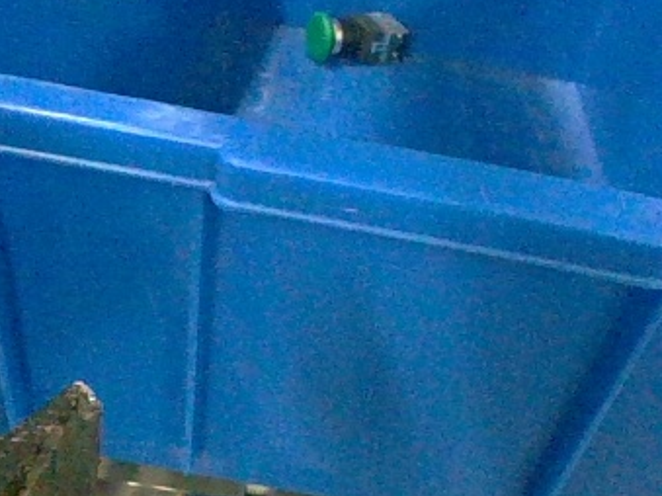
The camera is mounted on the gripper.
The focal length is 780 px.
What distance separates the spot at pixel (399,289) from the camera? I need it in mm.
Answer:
217mm
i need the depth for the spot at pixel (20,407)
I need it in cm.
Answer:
28.8cm
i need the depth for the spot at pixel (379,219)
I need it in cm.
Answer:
19.3cm
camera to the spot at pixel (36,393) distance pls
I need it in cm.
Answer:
28.5cm
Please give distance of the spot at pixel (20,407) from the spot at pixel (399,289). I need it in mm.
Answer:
156mm
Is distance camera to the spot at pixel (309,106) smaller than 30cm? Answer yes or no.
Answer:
no
